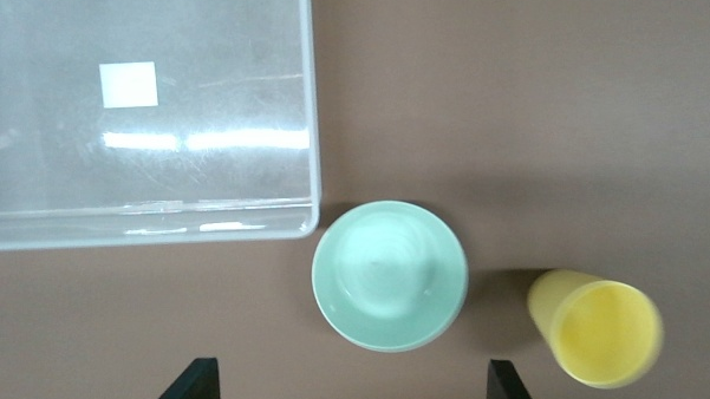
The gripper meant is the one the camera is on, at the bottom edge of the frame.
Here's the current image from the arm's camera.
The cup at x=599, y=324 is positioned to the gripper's right.
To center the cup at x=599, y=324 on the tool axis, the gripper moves 7 inches right and 2 inches down.
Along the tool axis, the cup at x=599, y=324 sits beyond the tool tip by 8 inches.
